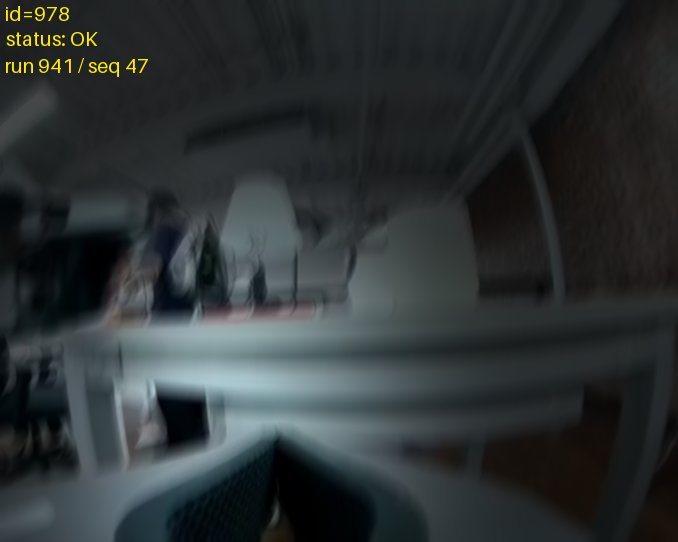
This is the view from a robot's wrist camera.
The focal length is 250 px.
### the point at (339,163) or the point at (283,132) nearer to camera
point at (283,132)

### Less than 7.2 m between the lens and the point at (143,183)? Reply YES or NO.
YES

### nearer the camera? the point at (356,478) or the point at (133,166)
point at (356,478)

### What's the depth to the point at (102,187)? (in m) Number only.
2.90

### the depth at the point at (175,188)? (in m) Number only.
3.61

